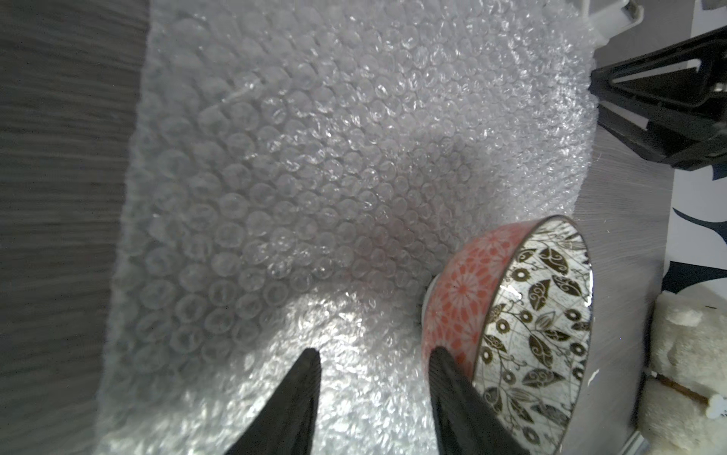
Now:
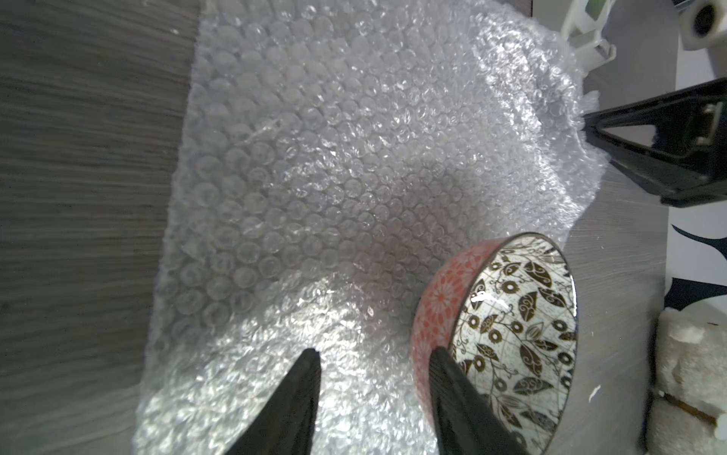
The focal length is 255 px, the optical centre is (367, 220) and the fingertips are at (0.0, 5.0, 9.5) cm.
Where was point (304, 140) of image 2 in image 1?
[294, 102]
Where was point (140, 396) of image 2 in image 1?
[99, 409]
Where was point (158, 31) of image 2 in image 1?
out of view
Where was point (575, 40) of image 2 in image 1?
[600, 1]
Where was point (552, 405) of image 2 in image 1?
[564, 398]
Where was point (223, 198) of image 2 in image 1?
[197, 169]
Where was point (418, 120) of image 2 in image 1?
[426, 87]
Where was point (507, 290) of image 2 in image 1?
[518, 278]
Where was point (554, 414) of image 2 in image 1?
[567, 408]
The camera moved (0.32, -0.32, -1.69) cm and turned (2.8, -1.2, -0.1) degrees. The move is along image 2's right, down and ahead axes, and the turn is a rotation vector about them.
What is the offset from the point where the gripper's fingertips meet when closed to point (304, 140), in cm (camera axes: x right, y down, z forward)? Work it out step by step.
Match in image 1: (294, 102)
Lens distortion: small
With the camera's turn undone = (294, 102) rotated by (-2.8, 1.2, 0.1) degrees = (301, 117)
Disparity in y = 117 - 140 = -23 px
Pixels from centre = 117 - 220 = -103 px
Depth = (focal length · move down - pixels from centre · move ahead) / disparity = (255 · (-0.32) - (-103) · (-1.69)) / (-23) = (-81.6 - 174.07) / (-23) = -255.67 / (-23) = 11.1 cm
Right of the camera ≈ -2.8 cm
Down from the camera ≈ -3.3 cm
Offset = (right, down, depth) - fingertips = (-2.8, -3.3, 11.1) - (0.0, 5.0, 9.5) = (-2.8, -8.3, 1.6) cm
If I closed now, would that point be between the fingertips? no
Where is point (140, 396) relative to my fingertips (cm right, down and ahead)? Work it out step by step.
Match in image 1: (99, 409)
Lens distortion: small
With the camera's turn undone = (99, 409) rotated by (-2.8, 1.2, 0.1) degrees = (100, 424)
Disparity in x = 100 - 140 = -40 px
Pixels from centre = 100 - 367 = -267 px
Depth = (focal length · move right - pixels from centre · move ahead) / disparity = (255 · 0.32 - (-267) · (-1.69)) / (-40) = (81.6 - 451.23) / (-40) = -369.63 / (-40) = 9.2 cm
Right of the camera ≈ -8.3 cm
Down from the camera ≈ 6.0 cm
Offset = (right, down, depth) - fingertips = (-8.3, 6.0, 9.2) - (0.0, 5.0, 9.5) = (-8.3, 1.0, -0.3) cm
If I closed now, would that point be between the fingertips? no
